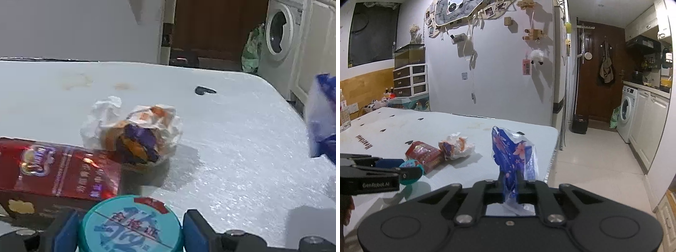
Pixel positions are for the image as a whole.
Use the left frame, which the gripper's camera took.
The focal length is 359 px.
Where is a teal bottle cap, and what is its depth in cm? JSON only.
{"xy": [130, 245], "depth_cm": 12.6}
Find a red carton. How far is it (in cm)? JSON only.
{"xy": [53, 175], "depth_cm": 21.0}
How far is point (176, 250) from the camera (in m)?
0.124
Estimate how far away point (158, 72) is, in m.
0.464
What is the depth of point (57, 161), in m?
0.219
